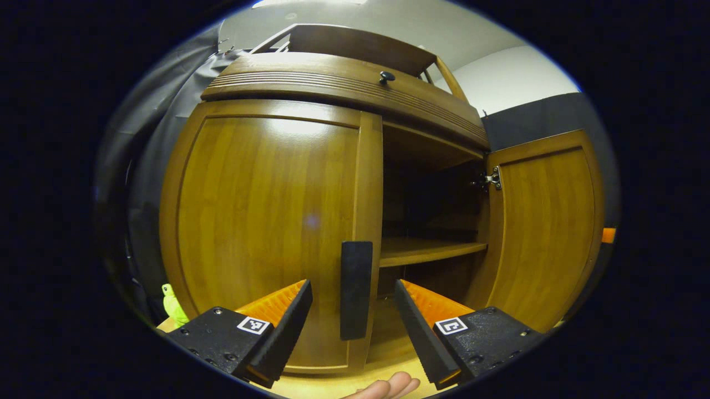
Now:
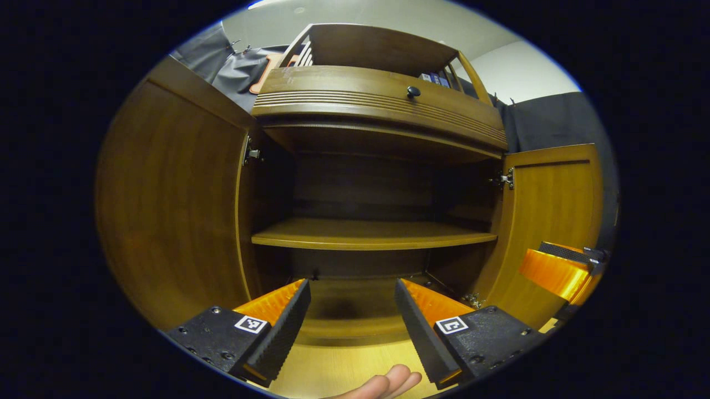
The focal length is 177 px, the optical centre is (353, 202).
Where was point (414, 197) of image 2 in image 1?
[383, 209]
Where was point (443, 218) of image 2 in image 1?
[417, 231]
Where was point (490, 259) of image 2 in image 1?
[480, 272]
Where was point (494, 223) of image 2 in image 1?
[481, 230]
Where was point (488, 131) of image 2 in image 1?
[468, 127]
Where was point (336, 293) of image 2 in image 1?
hidden
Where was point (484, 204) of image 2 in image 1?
[467, 210]
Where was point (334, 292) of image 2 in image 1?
hidden
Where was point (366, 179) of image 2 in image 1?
hidden
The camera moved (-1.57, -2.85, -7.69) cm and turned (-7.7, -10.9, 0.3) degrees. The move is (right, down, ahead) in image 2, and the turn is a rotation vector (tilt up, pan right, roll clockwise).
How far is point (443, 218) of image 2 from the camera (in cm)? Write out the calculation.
In image 1: (417, 231)
Lens distortion: too large to triangulate
Depth ≈ 58.0 cm
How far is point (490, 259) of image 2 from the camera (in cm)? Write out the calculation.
In image 1: (480, 272)
Lens distortion: too large to triangulate
Depth ≈ 31.7 cm
